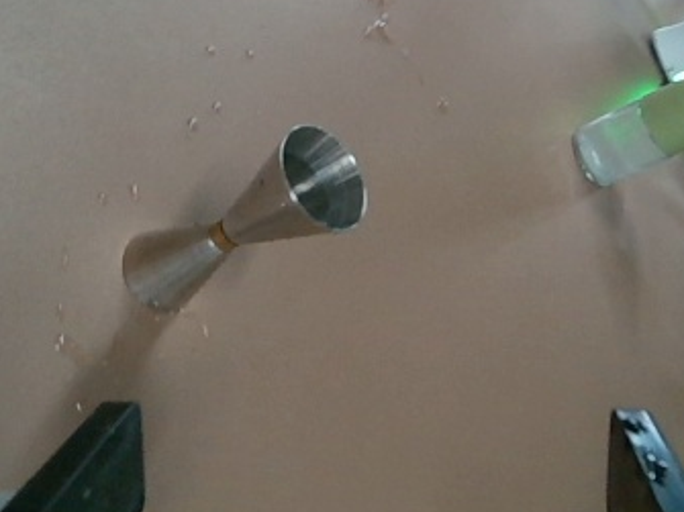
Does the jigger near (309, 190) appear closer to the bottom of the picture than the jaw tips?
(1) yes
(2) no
(2)

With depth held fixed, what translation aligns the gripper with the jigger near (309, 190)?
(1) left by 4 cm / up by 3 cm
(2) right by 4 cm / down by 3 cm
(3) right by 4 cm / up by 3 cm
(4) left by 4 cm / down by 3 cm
(1)

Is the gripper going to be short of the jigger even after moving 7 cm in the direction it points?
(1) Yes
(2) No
(1)

